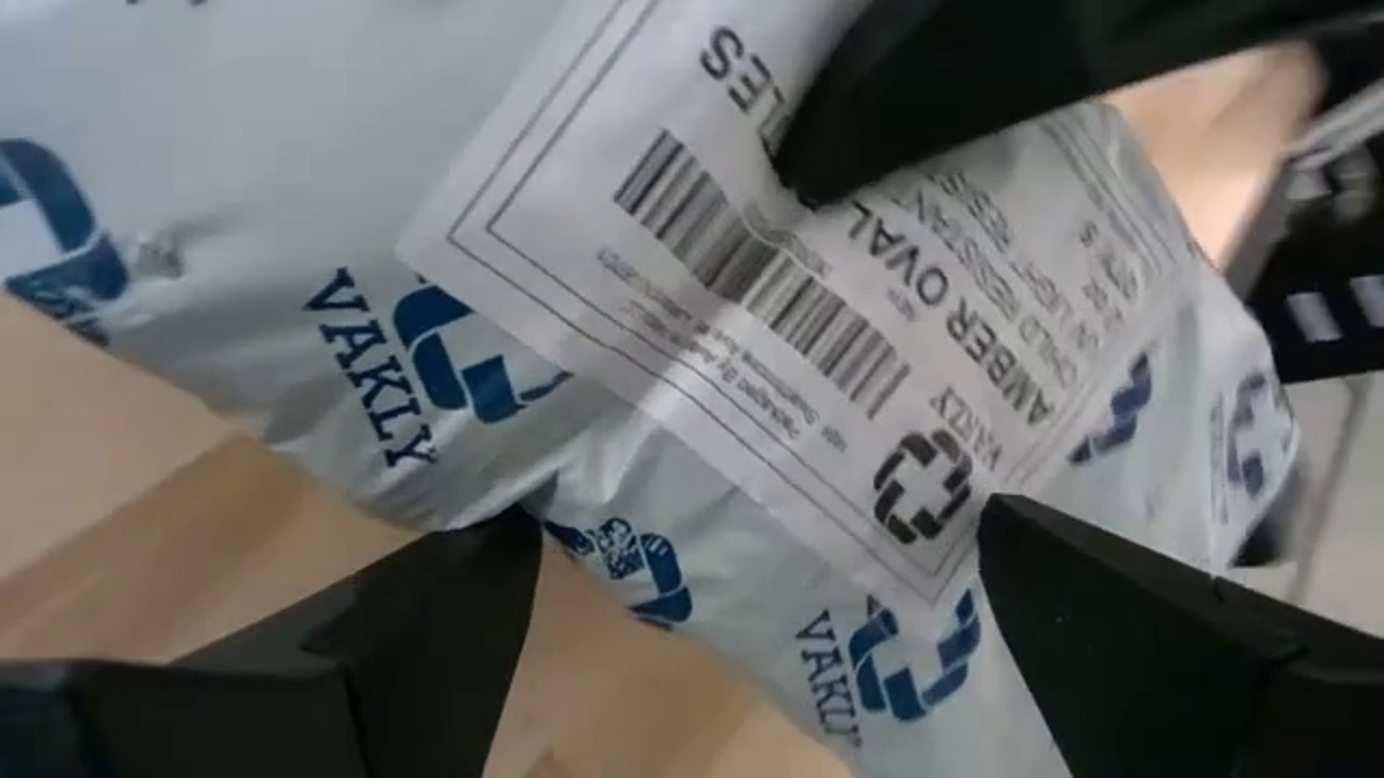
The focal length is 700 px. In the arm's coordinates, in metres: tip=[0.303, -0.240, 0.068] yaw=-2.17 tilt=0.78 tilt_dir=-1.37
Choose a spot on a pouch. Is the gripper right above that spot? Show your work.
Pouch: pixel (647, 370)
Spot straight below the gripper: (763, 517)
Error right in the picture ~ -0.027 m
Error up in the picture ~ 0.018 m
Picture right, in the arm's axes = (cos(yaw), sin(yaw)) = (cos(-2.17), sin(-2.17)) = (-0.564, -0.826)
Picture up, in the arm's axes = (-sin(yaw), cos(yaw)) = (0.826, -0.564)
Move = error right * picture right + error up * picture up = -0.027 * (-0.564, -0.826) + 0.018 * (0.826, -0.564) = (0.030, 0.012) m
Target = tip + move = (0.303, -0.240) + (0.030, 0.012) = (0.333, -0.228) m
Length of the move = sqrt(0.030**2 + 0.012**2) = 0.032 m
Lined up (within 0.02 m)? 0.032 >= 0.02, so no
